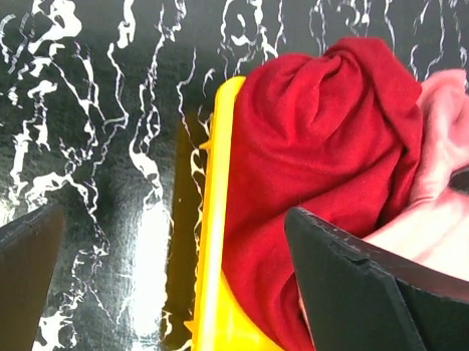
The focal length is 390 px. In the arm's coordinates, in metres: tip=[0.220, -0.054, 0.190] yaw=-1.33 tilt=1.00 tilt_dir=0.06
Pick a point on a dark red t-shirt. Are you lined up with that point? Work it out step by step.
Dark red t-shirt: at (318, 143)
Spot straight below the gripper: (116, 213)
Error right in the image ≈ 0.136 m
Error up in the image ≈ 0.052 m
Image right, in the arm's axes = (cos(yaw), sin(yaw)) = (cos(-1.33), sin(-1.33)) = (0.238, -0.971)
Image up, in the arm's axes = (-sin(yaw), cos(yaw)) = (0.971, 0.238)
Move = error right × image right + error up × image up = 0.136 × (0.238, -0.971) + 0.052 × (0.971, 0.238) = (0.083, -0.120) m
Goal = tip + move = (0.220, -0.054) + (0.083, -0.120) = (0.303, -0.174) m
Distance to move = √(0.083² + (-0.120)²) = 0.146 m
Lined up (within 0.02 m)? 0.146 ≥ 0.02, so no
